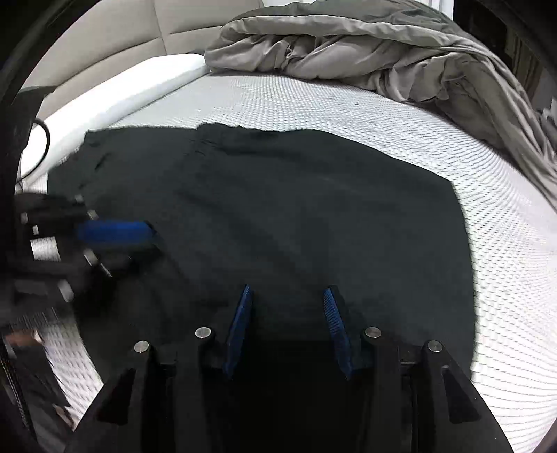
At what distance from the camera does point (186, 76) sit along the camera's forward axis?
0.496m

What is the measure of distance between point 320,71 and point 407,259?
1.596 ft

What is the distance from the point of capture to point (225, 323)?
0.080 metres

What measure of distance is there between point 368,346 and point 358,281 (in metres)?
0.059

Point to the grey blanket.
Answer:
[348,52]

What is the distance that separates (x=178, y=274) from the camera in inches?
4.81

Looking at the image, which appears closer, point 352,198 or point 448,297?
point 448,297

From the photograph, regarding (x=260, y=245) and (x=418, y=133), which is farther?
(x=418, y=133)

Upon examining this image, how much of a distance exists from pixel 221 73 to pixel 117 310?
0.687 metres

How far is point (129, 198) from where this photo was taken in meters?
0.159

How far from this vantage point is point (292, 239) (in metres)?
0.139

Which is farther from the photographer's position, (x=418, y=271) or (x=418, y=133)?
(x=418, y=133)

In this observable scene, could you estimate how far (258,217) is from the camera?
149mm

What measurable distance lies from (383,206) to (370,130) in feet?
0.570

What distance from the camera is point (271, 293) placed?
119mm

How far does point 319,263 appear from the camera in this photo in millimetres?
130

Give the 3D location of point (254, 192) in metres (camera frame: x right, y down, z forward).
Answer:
(-0.024, -0.034, 0.165)

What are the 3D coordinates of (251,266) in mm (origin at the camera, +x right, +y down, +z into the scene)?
(-20, 18, 129)
